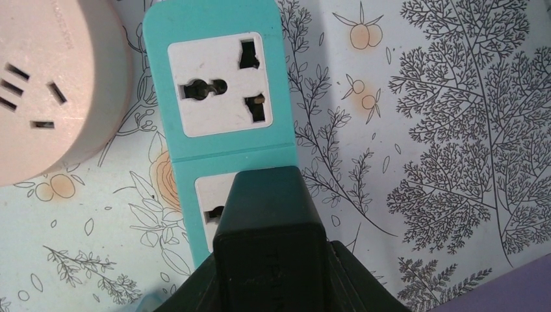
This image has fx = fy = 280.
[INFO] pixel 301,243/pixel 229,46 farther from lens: pixel 229,46
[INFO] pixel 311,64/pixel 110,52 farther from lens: pixel 311,64
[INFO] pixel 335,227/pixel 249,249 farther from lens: pixel 335,227
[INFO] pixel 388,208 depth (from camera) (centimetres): 14.7
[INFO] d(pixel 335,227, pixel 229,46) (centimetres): 10.3
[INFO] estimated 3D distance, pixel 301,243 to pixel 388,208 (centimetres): 9.6
